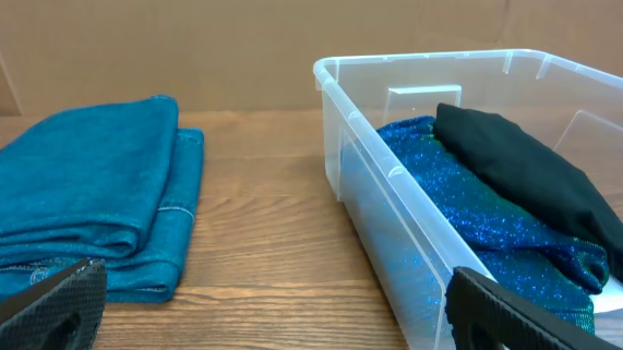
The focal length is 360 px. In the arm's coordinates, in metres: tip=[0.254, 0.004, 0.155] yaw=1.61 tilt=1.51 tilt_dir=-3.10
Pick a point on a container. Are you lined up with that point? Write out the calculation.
Container: at (559, 97)
Going straight down, the gripper lands: below the image
Error right in the image: about 0.308 m
Error up in the image: about 0.297 m
Image right, in the arm's axes = (cos(yaw), sin(yaw)) = (cos(1.61), sin(1.61)) = (-0.039, 0.999)
Image up, in the arm's axes = (-sin(yaw), cos(yaw)) = (-0.999, -0.039)
Move = error right * image right + error up * image up = 0.308 * (-0.039, 0.999) + 0.297 * (-0.999, -0.039) = (-0.309, 0.296) m
Goal = tip + move = (0.254, 0.004) + (-0.309, 0.296) = (-0.055, 0.300) m
Length of the move = sqrt((-0.309)^2 + 0.296^2) = 0.428 m
Lined up (within 0.02 m)? 0.428 >= 0.02, so no
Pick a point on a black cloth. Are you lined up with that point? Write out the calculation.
Black cloth: at (537, 180)
Going straight down, the gripper lands: below the image
Error right in the image: about 0.212 m
Error up in the image: about 0.171 m
Image right, in the arm's axes = (cos(yaw), sin(yaw)) = (cos(1.61), sin(1.61)) = (-0.039, 0.999)
Image up, in the arm's axes = (-sin(yaw), cos(yaw)) = (-0.999, -0.039)
Move = error right * image right + error up * image up = 0.212 * (-0.039, 0.999) + 0.171 * (-0.999, -0.039) = (-0.179, 0.205) m
Goal = tip + move = (0.254, 0.004) + (-0.179, 0.205) = (0.075, 0.209) m
Length of the move = sqrt((-0.179)^2 + 0.205^2) = 0.272 m
Lined up (within 0.02 m)? 0.272 >= 0.02, so no
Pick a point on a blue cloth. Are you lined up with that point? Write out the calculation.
Blue cloth: at (83, 192)
Going straight down, the gripper lands: below the image
Error right in the image: about -0.178 m
Error up in the image: about 0.200 m
Image right, in the arm's axes = (cos(yaw), sin(yaw)) = (cos(1.61), sin(1.61)) = (-0.039, 0.999)
Image up, in the arm's axes = (-sin(yaw), cos(yaw)) = (-0.999, -0.039)
Move = error right * image right + error up * image up = -0.178 * (-0.039, 0.999) + 0.200 * (-0.999, -0.039) = (-0.193, -0.186) m
Goal = tip + move = (0.254, 0.004) + (-0.193, -0.186) = (0.061, -0.182) m
Length of the move = sqrt((-0.193)^2 + (-0.186)^2) = 0.268 m
Lined up (within 0.02 m)? 0.268 >= 0.02, so no
